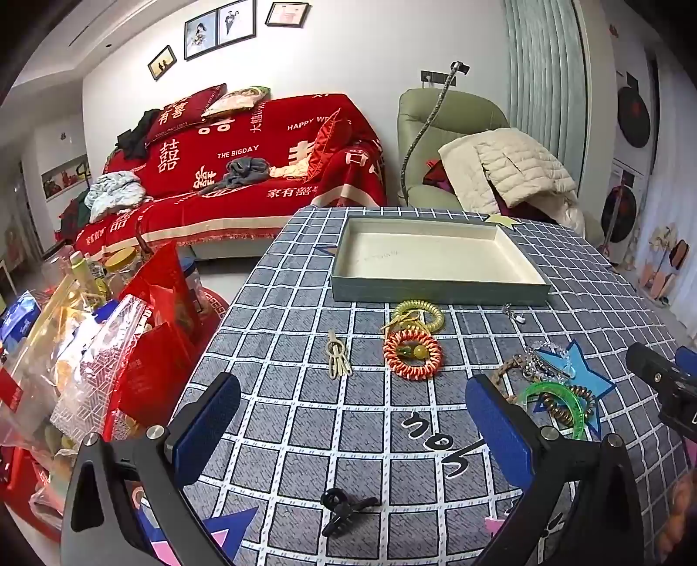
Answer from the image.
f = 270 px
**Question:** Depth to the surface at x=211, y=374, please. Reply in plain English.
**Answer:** The range from the camera to the surface at x=211, y=374 is 236 millimetres.

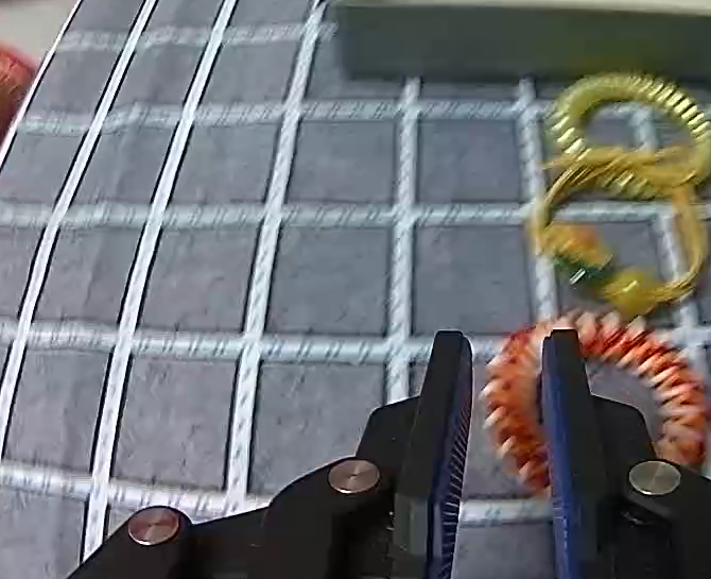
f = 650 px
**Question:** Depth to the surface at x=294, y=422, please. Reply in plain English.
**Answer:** The range from the camera to the surface at x=294, y=422 is 164 millimetres.

